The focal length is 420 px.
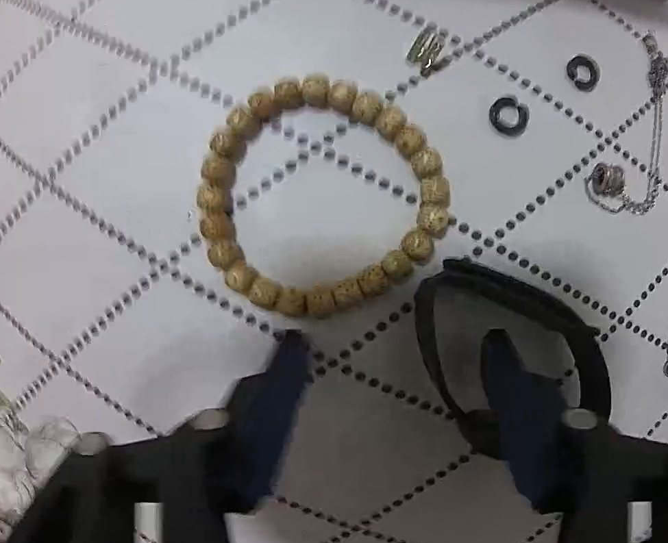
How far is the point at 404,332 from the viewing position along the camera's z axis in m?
0.132

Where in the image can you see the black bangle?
[582,352]

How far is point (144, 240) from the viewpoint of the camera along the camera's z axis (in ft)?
0.431

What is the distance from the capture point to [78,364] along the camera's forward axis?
135 mm

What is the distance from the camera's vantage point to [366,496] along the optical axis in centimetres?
13.6

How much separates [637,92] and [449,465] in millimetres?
162

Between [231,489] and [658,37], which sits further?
[658,37]

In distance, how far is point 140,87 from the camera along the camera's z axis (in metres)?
0.128

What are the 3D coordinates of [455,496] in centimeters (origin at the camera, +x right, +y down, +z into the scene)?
(4.2, 8.5, 13.5)

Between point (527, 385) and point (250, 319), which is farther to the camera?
point (250, 319)

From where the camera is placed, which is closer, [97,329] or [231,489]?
[231,489]

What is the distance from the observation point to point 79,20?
127mm

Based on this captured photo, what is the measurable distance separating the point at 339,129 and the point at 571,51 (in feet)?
0.312

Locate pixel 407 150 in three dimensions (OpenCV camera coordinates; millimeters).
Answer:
(23, -38, 125)

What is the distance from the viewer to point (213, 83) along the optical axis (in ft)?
0.419

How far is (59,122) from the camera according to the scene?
12.9 cm

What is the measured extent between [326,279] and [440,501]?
0.303 ft

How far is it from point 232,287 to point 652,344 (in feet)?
0.518
